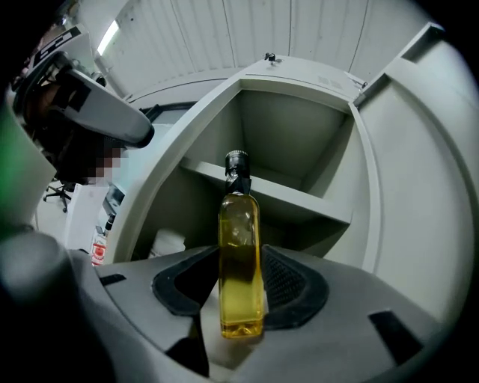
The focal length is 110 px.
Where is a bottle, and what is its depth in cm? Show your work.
Pixel: (240, 262)
Edges: (218, 245), (260, 244)
Span in pixels = √((260 − 218)² + (245 − 244)²) = 42 px
Actual span ≈ 3.6 cm
Depth = focal length × actual span ÷ span in pixels = 110 × 3.6 ÷ 42 = 9.4 cm
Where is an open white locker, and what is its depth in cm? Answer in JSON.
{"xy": [296, 142], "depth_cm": 33.3}
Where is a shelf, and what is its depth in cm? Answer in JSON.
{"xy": [299, 200], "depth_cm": 14.0}
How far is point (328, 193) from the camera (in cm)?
21.9
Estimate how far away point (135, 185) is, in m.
0.111
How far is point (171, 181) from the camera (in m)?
0.175
